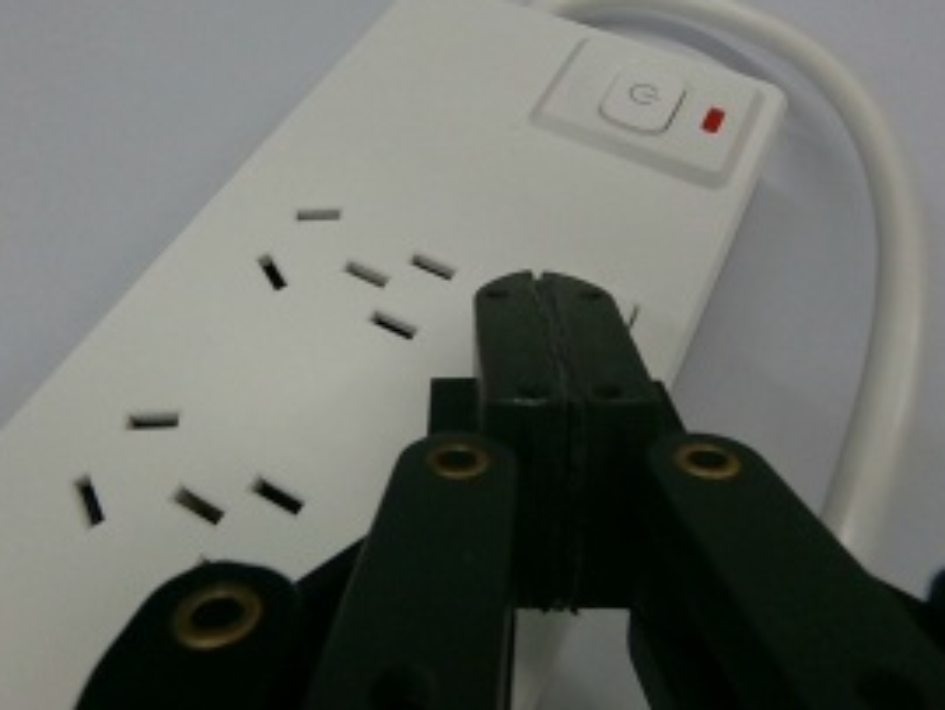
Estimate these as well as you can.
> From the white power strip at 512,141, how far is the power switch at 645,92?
About 2.7 cm
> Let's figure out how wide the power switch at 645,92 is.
About 1.3 cm
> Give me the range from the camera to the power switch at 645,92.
About 14.4 cm
